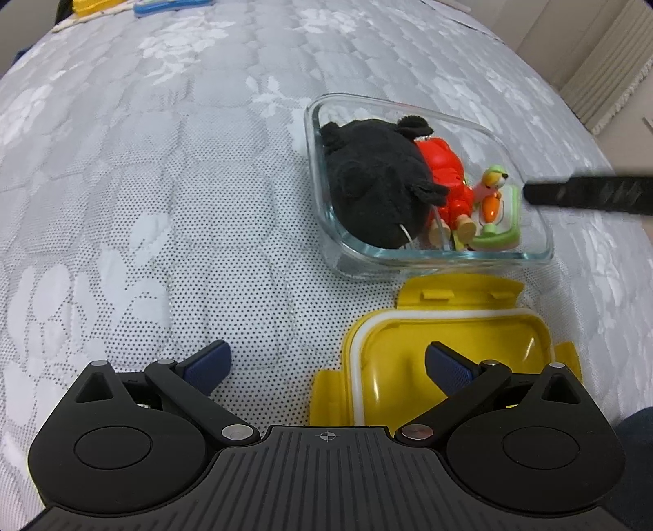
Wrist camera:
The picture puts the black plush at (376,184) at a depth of 0.156 metres.
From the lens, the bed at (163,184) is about 0.195 metres away.
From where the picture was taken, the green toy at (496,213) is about 0.215 metres away.
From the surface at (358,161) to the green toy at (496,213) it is 0.132 metres.
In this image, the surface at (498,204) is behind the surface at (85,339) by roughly 0.078 metres.
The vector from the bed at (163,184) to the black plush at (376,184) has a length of 0.150 metres.
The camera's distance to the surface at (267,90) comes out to 0.267 metres.
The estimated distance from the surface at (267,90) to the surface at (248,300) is 0.218 metres.
